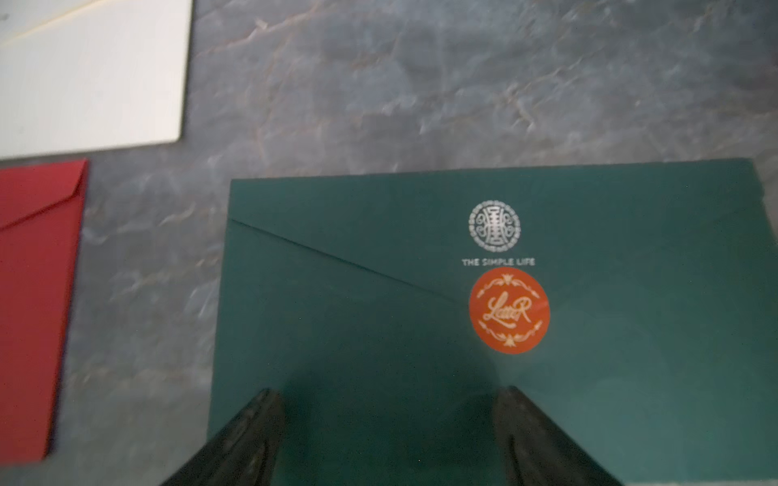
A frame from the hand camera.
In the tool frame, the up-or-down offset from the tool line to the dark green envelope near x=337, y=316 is 0.02 m up.
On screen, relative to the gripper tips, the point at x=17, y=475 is lower.
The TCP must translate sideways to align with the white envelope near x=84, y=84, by 0.13 m left.
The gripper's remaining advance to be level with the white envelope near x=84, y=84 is 0.08 m.
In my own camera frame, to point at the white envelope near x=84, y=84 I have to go up.
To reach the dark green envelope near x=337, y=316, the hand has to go left.
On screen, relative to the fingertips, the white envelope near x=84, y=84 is higher.
